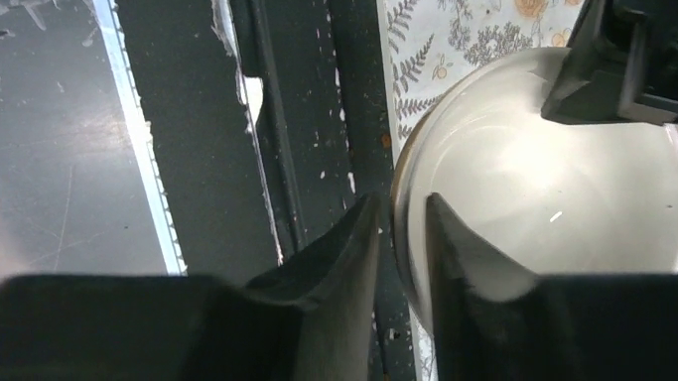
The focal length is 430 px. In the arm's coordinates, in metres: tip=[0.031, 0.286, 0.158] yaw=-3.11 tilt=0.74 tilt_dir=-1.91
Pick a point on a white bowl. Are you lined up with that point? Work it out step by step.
White bowl: at (570, 192)
Spot straight below the gripper: (400, 200)
Offset right in the image ≈ 0.081 m
Offset up in the image ≈ -0.009 m
Image right, in the arm's axes = (cos(yaw), sin(yaw)) = (cos(-3.11), sin(-3.11)) = (-1.000, -0.032)
Image up, in the arm's axes = (-sin(yaw), cos(yaw)) = (0.032, -1.000)
Move = offset right * image right + offset up * image up = 0.081 * (-1.000, -0.032) + (-0.009) * (0.032, -1.000) = (-0.081, 0.006) m
Goal = tip + move = (0.031, 0.286) + (-0.081, 0.006) = (-0.050, 0.292) m
Length of the move = sqrt((-0.081)^2 + 0.006^2) = 0.081 m
Lined up (within 0.02 m)? 0.081 >= 0.02, so no
